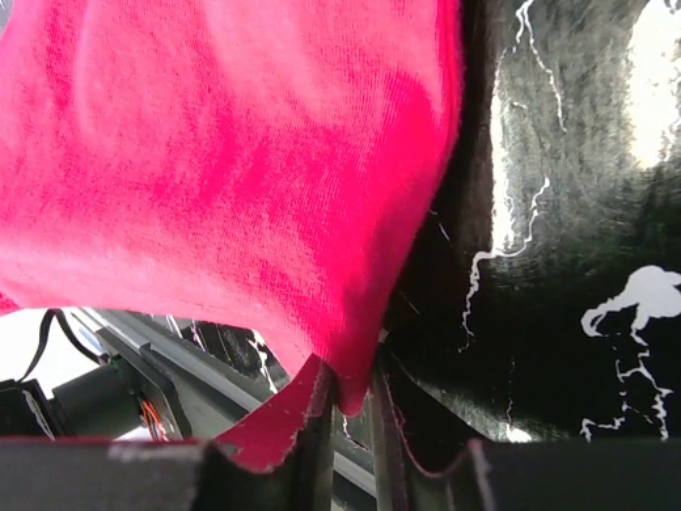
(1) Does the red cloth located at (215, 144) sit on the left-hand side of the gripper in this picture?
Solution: yes
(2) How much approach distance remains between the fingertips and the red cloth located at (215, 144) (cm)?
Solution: 2.8
